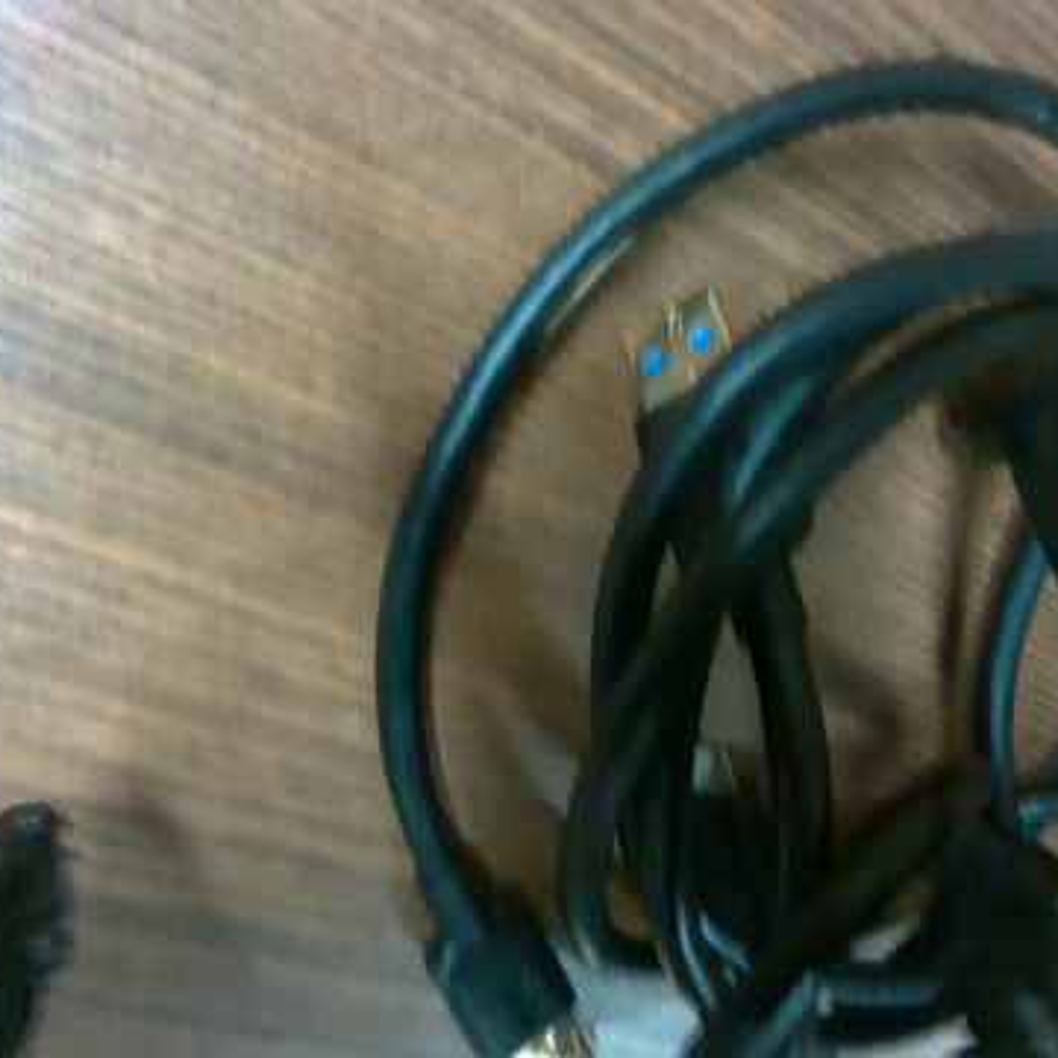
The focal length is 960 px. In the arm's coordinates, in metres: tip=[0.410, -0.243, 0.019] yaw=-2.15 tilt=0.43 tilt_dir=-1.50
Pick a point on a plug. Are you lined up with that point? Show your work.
Plug: at (498, 971)
Spot straight below the gripper: (445, 765)
Offset right in the image ≈ 0.006 m
Offset up in the image ≈ -0.028 m
Image right, in the arm's axes = (cos(yaw), sin(yaw)) = (cos(-2.15), sin(-2.15)) = (-0.547, -0.837)
Image up, in the arm's axes = (-sin(yaw), cos(yaw)) = (0.837, -0.547)
Move = offset right × image right + offset up × image up = 0.006 × (-0.547, -0.837) + (-0.028) × (0.837, -0.547) = (-0.027, 0.010) m
New position = tip + move = (0.410, -0.243) + (-0.027, 0.010) = (0.383, -0.233) m
Length of the move = √((-0.027)² + 0.010²) = 0.029 m
Lined up (within 0.02 m)? 0.029 ≥ 0.02, so no
